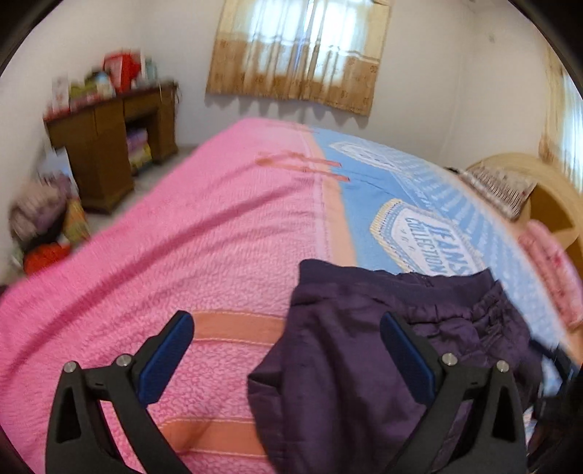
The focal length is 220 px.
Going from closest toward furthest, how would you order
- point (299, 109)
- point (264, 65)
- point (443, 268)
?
point (443, 268), point (264, 65), point (299, 109)

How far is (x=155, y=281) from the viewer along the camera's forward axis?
9.38 inches

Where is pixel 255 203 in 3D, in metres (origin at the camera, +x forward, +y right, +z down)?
(0.410, -0.055, -0.090)

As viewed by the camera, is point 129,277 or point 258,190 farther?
point 258,190

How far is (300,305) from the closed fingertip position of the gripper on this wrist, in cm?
11.6

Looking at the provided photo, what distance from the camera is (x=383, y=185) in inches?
25.66

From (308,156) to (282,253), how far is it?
0.499 m

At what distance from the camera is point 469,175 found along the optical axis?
1095mm

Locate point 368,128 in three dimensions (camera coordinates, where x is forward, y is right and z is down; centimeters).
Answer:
(178.0, 78.4, -115.8)

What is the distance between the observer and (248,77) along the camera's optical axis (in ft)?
4.762

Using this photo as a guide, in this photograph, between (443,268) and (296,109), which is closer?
(443,268)

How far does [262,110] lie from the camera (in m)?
1.708

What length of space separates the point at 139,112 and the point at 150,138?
430 mm

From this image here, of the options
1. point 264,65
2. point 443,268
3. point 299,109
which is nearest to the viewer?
point 443,268

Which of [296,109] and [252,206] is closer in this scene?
[252,206]

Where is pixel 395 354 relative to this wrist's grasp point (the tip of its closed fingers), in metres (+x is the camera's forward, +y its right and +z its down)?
(-0.041, 0.052, 0.014)

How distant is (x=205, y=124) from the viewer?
1.770 metres

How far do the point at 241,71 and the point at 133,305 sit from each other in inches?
78.03

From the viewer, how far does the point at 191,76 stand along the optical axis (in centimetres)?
142.6

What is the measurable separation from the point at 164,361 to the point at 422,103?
8.162 ft

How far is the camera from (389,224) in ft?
1.525

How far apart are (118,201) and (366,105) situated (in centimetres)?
212.3

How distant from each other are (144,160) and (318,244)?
71.70 inches

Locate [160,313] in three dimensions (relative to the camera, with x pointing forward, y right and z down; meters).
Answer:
(0.218, -0.141, 0.070)

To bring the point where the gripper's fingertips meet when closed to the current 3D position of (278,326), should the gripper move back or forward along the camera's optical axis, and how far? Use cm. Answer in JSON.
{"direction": "forward", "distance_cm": 10.4}

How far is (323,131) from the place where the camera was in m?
1.135

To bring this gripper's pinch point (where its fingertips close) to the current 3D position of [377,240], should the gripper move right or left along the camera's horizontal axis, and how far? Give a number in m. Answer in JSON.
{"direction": "right", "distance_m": 0.177}
